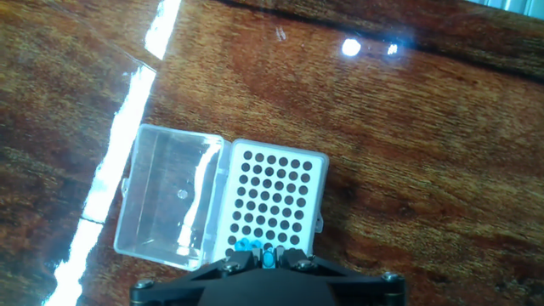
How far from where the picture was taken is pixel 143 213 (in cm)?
38.8

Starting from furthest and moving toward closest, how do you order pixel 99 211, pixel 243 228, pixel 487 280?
pixel 99 211 > pixel 487 280 > pixel 243 228

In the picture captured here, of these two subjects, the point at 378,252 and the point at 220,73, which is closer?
the point at 378,252

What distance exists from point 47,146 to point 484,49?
0.46 meters

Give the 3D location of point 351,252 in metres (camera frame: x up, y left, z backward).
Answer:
(-0.100, -0.075, -0.373)

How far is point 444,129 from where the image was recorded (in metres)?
0.38

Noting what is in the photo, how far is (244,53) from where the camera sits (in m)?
0.40

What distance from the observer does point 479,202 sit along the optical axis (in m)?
0.37

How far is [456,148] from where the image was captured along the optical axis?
375mm

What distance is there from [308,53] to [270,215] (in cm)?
17.3

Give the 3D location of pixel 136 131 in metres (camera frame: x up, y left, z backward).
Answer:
(0.019, 0.144, -0.400)

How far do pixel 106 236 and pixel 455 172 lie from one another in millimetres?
353

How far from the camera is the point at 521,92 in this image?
14.73 inches

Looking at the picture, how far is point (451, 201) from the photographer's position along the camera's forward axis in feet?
1.22

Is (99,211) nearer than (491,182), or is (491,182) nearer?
(491,182)

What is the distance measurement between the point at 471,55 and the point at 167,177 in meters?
0.33

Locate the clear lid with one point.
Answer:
(170, 200)

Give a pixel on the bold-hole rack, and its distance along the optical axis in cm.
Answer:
[273, 200], 32.7 cm

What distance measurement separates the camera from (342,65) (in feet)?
1.28
